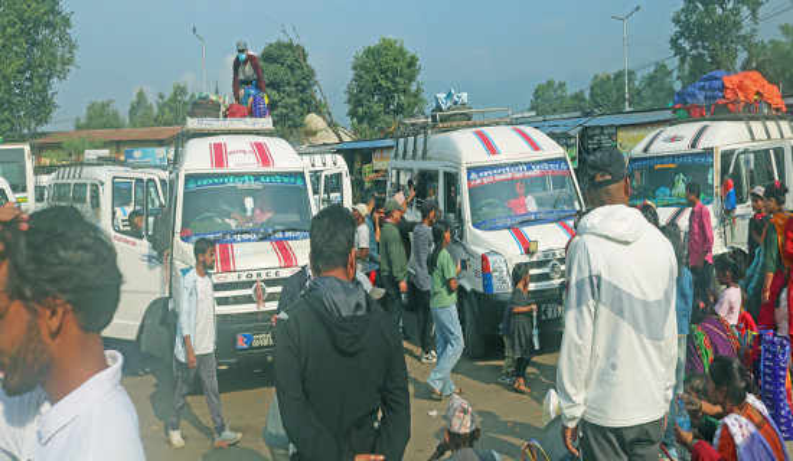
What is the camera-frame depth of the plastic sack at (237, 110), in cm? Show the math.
Opposite edges: (224, 112), (249, 111)
Actual span parallel to the image plane ≈ 39.0 cm
Span in the image = √((249 - 224)² + (112 - 111)²) = 25 px
Focal length ≈ 680 px
Distance = focal length × actual span / span in the image = 680 × 39.0 / 25 = 1060.8 cm
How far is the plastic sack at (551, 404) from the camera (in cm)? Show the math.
Opposite edges: (551, 388), (551, 421)
Actual span parallel to the image plane ≈ 19.8 cm
Span in the image = 421 - 388 = 33 px
Distance = focal length × actual span / span in the image = 680 × 19.8 / 33 = 408.0 cm
